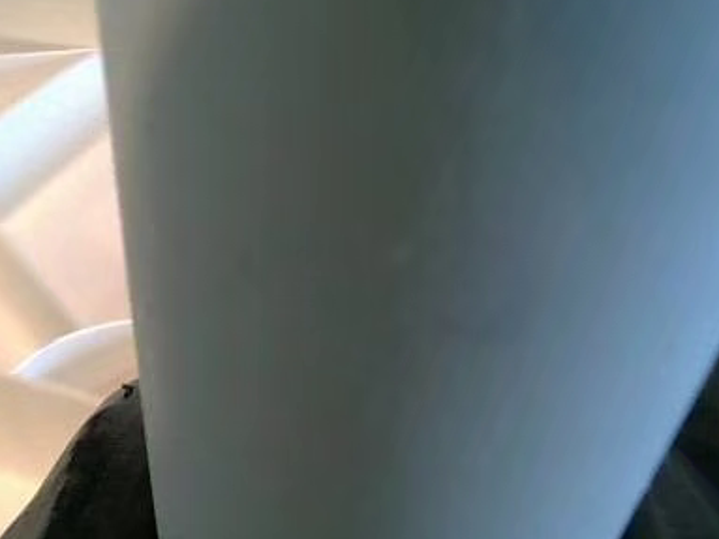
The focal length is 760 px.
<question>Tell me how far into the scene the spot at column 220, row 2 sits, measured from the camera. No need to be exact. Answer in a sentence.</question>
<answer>Along the camera's viewing axis, the spot at column 220, row 2 is 0.05 meters out.</answer>
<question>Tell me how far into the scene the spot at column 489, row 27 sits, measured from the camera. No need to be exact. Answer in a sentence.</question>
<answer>Along the camera's viewing axis, the spot at column 489, row 27 is 0.04 meters out.</answer>
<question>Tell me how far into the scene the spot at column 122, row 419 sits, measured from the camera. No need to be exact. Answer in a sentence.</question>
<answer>Along the camera's viewing axis, the spot at column 122, row 419 is 0.07 meters out.</answer>
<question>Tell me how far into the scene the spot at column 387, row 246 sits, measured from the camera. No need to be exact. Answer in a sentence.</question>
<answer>Along the camera's viewing axis, the spot at column 387, row 246 is 0.05 meters out.</answer>
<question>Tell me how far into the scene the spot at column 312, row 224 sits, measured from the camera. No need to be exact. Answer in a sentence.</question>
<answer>Along the camera's viewing axis, the spot at column 312, row 224 is 0.05 meters out.</answer>
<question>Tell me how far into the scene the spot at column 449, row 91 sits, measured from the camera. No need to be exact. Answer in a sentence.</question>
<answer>Along the camera's viewing axis, the spot at column 449, row 91 is 0.04 meters out.</answer>
